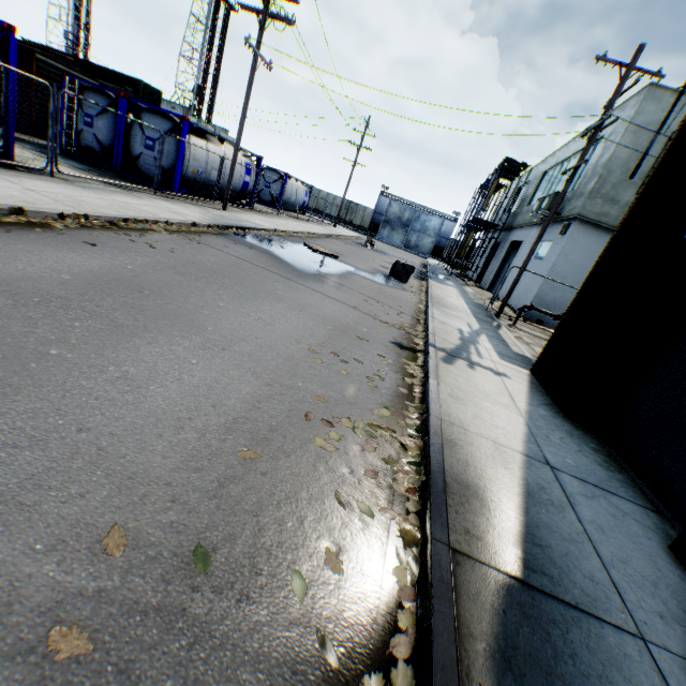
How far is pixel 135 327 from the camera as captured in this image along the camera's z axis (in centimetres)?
405

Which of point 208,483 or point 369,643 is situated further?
point 208,483

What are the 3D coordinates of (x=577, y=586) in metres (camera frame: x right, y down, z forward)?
(1.69, 1.76, 2.47)

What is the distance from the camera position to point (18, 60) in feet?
50.5

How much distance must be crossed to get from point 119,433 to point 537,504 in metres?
3.67

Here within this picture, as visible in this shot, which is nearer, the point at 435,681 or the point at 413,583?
the point at 435,681

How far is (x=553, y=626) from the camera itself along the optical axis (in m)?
2.12

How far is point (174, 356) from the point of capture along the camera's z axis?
12.4ft

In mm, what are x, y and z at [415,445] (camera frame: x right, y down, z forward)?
(788, 1114, 3734)

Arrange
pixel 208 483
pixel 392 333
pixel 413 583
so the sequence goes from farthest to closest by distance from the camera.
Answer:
pixel 392 333, pixel 208 483, pixel 413 583

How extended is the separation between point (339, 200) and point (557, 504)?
2058 inches

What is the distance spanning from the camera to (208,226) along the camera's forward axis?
1112cm

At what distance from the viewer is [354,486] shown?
2.91m

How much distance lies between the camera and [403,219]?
49062 mm

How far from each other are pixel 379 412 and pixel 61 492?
301 cm

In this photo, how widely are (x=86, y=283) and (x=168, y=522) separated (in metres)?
4.01

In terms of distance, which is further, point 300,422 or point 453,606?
point 300,422

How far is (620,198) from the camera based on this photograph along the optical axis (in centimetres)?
1434

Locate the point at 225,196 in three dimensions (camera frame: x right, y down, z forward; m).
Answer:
(-5.27, -6.57, 15.39)

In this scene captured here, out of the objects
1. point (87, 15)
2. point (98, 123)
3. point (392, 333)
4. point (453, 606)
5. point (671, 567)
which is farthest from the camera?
point (87, 15)

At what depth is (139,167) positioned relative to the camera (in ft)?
48.9

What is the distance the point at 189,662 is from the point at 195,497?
91cm

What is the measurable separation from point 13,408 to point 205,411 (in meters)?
1.30
